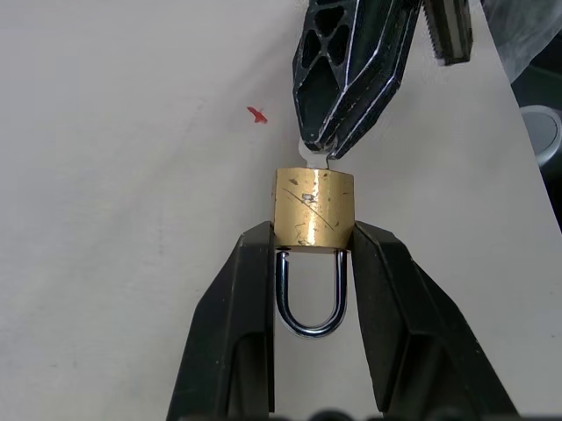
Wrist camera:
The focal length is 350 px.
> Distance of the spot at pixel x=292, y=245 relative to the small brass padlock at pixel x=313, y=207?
1.2 centimetres
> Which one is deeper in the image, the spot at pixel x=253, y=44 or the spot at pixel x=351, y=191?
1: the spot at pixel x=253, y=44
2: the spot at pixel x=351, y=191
1: the spot at pixel x=253, y=44
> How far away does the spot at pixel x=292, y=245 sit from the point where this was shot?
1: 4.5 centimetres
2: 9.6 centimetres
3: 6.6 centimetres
2: 9.6 centimetres
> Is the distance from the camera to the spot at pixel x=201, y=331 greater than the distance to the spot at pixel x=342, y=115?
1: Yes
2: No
2: No
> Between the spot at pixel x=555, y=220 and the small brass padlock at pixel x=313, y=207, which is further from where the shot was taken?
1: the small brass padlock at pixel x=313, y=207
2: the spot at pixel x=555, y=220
2: the spot at pixel x=555, y=220
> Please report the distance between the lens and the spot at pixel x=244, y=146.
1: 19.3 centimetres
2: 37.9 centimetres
1: 19.3 centimetres
